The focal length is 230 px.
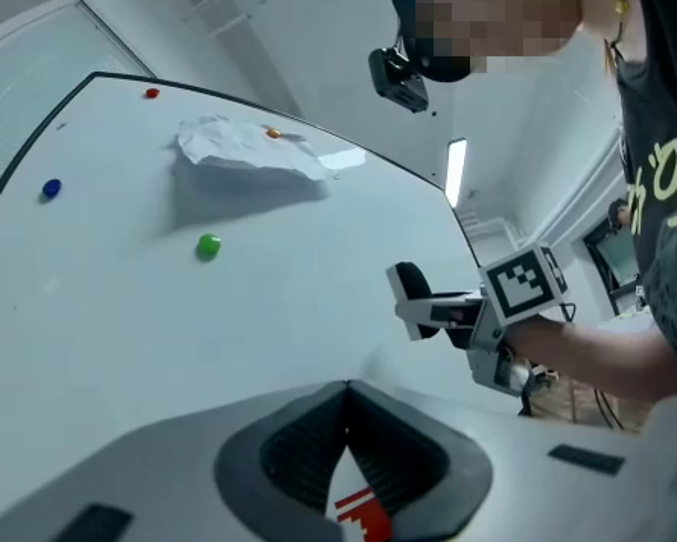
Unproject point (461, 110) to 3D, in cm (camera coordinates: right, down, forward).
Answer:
(142.6, -188.6, 217.0)

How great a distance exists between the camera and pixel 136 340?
0.199m

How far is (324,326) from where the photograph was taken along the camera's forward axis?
329 mm

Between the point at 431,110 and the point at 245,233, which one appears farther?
the point at 431,110

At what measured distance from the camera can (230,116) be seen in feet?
1.401

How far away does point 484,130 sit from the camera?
238.9 centimetres

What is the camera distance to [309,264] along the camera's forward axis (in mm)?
366

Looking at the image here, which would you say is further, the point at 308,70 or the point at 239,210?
the point at 308,70

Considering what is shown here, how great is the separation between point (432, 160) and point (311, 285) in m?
3.319

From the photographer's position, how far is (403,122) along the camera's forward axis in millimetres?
2427

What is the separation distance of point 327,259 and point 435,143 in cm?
311.5

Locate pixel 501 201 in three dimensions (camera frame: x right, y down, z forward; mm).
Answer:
(2802, -1206, 3383)

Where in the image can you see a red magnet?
[152, 95]

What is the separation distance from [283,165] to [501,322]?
390 millimetres

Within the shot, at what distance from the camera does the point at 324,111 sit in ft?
7.416

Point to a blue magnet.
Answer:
[50,189]

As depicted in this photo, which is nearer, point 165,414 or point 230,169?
point 165,414

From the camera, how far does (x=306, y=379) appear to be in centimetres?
27.9

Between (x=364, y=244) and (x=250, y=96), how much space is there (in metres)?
2.450
